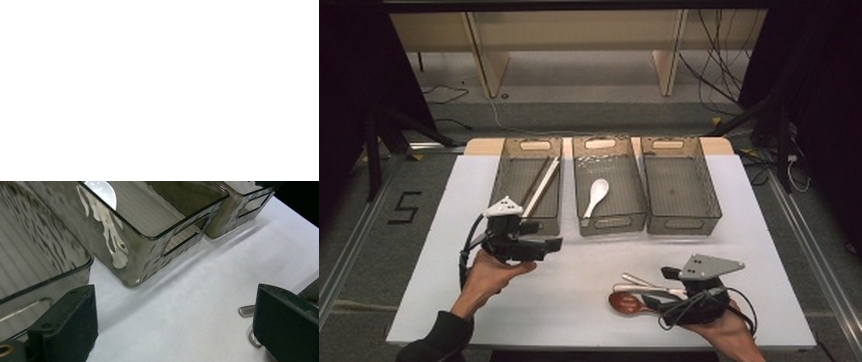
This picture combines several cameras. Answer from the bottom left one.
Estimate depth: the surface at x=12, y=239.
About 23.1 cm.

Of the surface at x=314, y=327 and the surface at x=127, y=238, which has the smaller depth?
That's the surface at x=314, y=327.

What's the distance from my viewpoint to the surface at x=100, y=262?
It's roughly 24.9 cm from the lens.

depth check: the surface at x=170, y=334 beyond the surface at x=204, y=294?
Nope.

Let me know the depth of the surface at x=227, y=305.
26.4 cm or so.

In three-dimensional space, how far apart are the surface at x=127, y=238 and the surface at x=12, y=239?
Somewhere around 13.2 cm.

